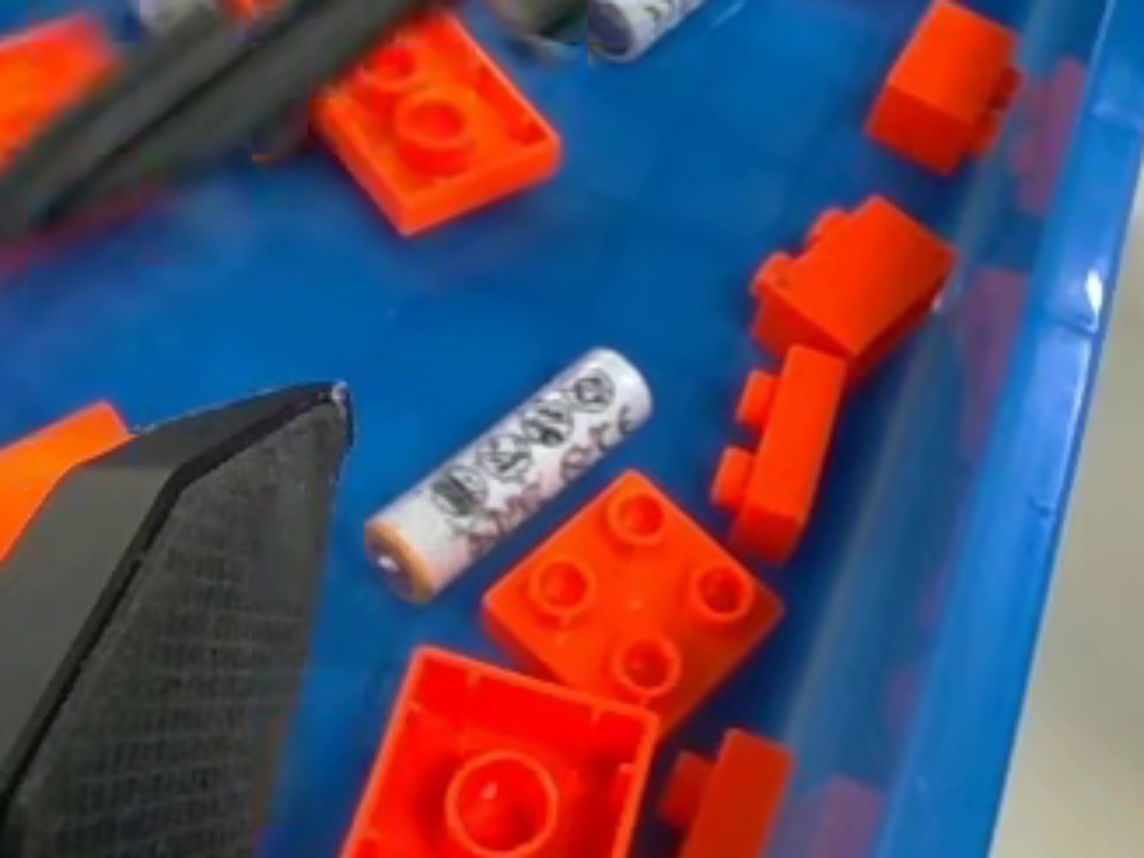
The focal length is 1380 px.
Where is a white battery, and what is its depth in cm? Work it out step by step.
Pixel: (446, 523)
Endpoints: (381, 573), (643, 374)
Apparent size = sqrt((643 - 381)^2 + (573 - 374)^2) = 329 px
True size: about 4.6 cm
Depth = focal length * true size / apparent size = 1380 * 4.6 / 329 = 19.3 cm
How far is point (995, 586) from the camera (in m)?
0.14
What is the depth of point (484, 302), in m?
0.22
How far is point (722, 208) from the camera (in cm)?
23.9
